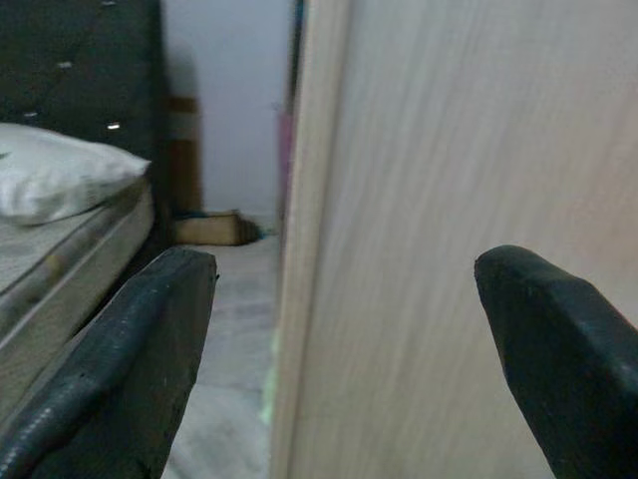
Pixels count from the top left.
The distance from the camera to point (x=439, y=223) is 22.0cm.
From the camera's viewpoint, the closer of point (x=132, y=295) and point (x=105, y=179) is point (x=132, y=295).
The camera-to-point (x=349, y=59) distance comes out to 18.0cm.
